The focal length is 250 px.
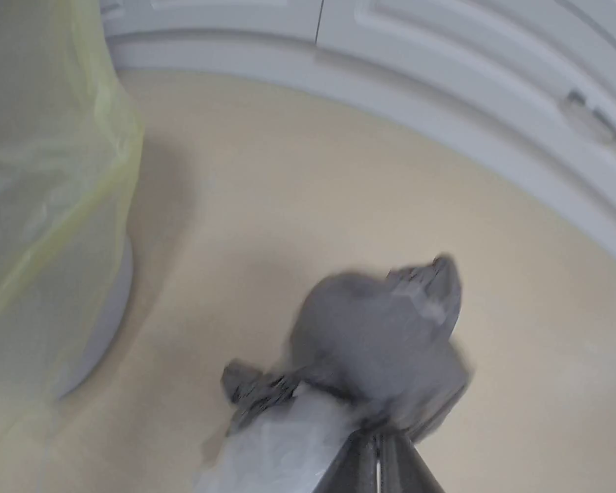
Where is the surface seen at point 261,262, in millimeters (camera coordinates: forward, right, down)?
(222, -40, 13)

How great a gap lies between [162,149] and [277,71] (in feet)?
0.770

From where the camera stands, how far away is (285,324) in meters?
0.190

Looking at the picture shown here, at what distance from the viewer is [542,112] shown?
0.243m

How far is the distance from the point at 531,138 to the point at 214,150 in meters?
0.428

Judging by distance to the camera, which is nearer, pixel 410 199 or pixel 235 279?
pixel 235 279

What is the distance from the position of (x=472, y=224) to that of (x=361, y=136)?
192mm

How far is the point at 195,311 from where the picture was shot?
0.195 metres

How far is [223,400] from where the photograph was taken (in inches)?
6.11

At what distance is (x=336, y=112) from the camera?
0.382 m

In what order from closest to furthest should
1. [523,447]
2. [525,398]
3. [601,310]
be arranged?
[523,447] → [525,398] → [601,310]

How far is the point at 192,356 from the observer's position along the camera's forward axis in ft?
0.570

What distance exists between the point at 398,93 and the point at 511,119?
0.169 metres

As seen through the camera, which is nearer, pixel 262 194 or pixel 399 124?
pixel 262 194

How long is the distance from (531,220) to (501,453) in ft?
1.075

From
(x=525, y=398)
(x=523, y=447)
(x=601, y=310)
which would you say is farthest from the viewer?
(x=601, y=310)

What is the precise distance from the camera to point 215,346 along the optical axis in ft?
0.586

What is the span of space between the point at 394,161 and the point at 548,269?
253 millimetres

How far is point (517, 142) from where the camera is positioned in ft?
0.967

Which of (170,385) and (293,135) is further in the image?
(293,135)

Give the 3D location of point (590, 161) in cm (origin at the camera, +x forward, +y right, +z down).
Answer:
(23.2, 40.1, -15.7)

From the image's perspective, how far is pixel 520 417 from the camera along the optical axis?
0.136 metres

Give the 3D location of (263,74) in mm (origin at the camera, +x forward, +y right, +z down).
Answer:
(428, -90, -304)
